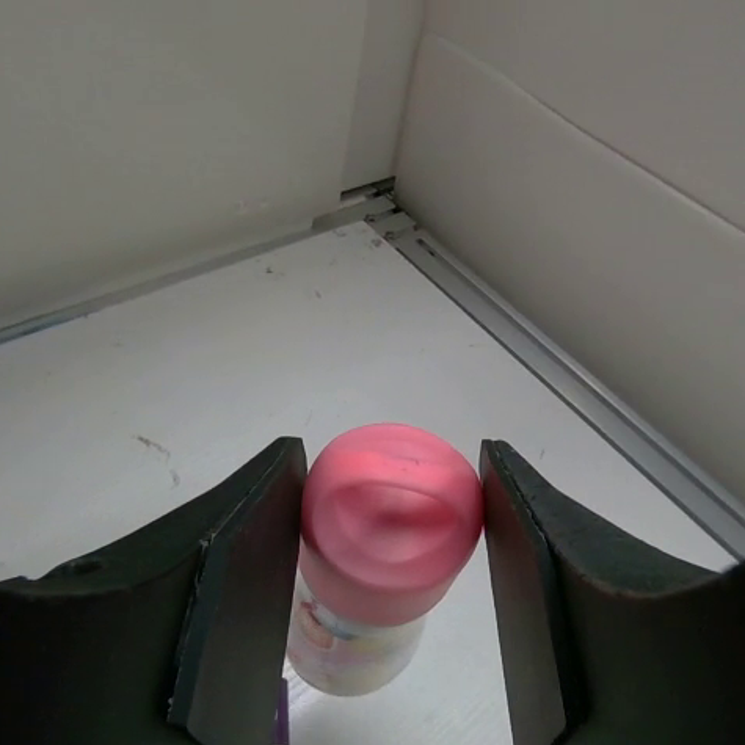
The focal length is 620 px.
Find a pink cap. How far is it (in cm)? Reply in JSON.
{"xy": [392, 497], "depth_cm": 12.8}
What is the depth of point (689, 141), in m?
0.393
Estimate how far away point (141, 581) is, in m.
0.066
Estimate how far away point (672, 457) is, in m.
0.473
